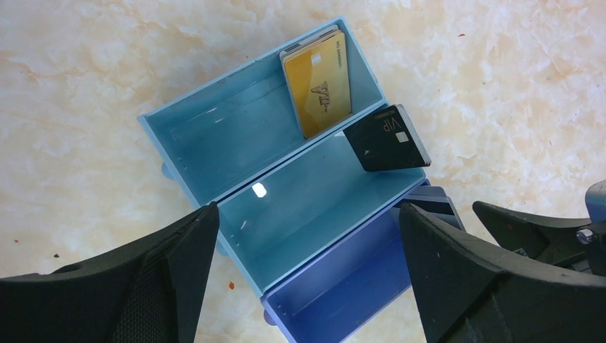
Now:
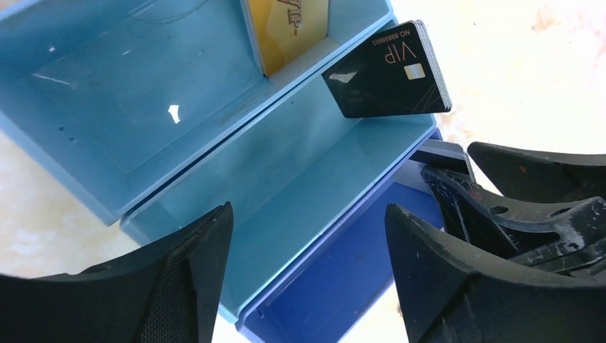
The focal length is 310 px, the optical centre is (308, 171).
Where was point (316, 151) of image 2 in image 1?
[341, 194]
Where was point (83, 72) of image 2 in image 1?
[194, 131]
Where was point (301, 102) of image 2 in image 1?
[331, 157]
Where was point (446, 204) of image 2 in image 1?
hidden
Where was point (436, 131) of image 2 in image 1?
[426, 181]
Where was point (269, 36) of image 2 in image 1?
[307, 112]
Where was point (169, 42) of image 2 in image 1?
[245, 115]
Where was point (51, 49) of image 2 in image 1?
[181, 119]
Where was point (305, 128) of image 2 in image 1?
[333, 176]
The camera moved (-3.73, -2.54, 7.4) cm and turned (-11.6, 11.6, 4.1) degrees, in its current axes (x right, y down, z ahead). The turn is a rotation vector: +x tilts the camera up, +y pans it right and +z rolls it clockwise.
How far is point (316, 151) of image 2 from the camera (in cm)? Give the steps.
Match in image 1: (341, 194)
Lens distortion: small
Without the rotation = (341, 194) rotated by (11.6, -11.6, -4.1) degrees = (277, 131)
Disparity in x = 277 - 316 = -39 px
Pixels from centre = 277 - 308 = -31 px
Depth = (focal length * move right - pixels from centre * move ahead) / disparity = (310 * (-3.73) - (-31) * 7.4) / (-39) = (-1156.3 - (-229.4)) / (-39) = -926.9 / (-39) = 23.8 cm
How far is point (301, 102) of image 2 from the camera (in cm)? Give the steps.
Match in image 1: (331, 157)
Lens distortion: small
Without the rotation = (331, 157) rotated by (11.6, -11.6, -4.1) degrees = (264, 93)
Disparity in x = 264 - 301 = -37 px
Pixels from centre = 264 - 308 = -44 px
Depth = (focal length * move right - pixels from centre * move ahead) / disparity = (310 * (-3.73) - (-44) * 7.4) / (-37) = (-1156.3 - (-325.6)) / (-37) = -830.7 / (-37) = 22.5 cm
